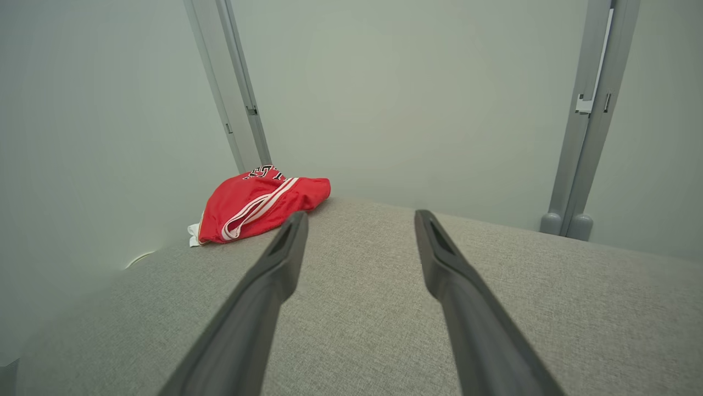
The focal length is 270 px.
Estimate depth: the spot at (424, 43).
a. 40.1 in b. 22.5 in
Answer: b. 22.5 in
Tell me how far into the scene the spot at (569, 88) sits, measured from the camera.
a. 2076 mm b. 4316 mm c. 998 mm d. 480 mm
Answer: d. 480 mm
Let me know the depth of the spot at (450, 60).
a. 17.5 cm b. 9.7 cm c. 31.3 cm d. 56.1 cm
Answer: d. 56.1 cm
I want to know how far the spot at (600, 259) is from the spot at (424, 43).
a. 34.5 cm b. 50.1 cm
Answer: b. 50.1 cm
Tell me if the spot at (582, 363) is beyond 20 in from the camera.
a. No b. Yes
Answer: a. No
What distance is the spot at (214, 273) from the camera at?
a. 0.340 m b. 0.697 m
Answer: a. 0.340 m
